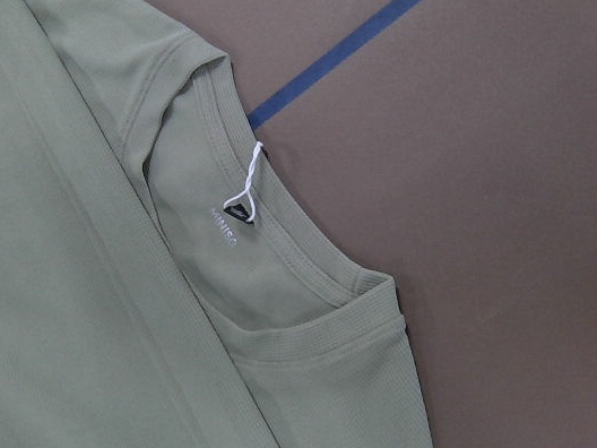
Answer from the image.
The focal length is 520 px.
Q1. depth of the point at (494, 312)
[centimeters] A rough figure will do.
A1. 26 centimetres.

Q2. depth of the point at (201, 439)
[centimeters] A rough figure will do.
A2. 30 centimetres.

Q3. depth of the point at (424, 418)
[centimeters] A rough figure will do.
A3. 26 centimetres.

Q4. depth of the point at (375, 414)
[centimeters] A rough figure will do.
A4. 27 centimetres.

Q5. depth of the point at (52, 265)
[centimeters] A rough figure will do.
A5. 33 centimetres.

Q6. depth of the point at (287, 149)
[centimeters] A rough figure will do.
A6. 29 centimetres.

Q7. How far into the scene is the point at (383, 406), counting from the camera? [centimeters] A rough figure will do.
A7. 27 centimetres.

